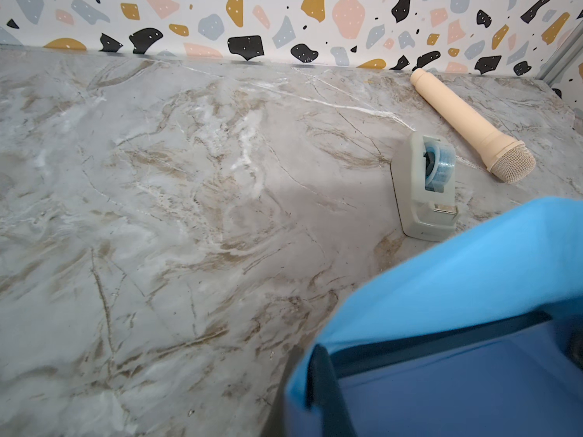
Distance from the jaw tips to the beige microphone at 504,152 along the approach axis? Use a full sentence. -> Along the tool axis, the beige microphone at 504,152 sits beyond the tool tip by 27.4 cm.
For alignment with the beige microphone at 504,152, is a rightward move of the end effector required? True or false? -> True
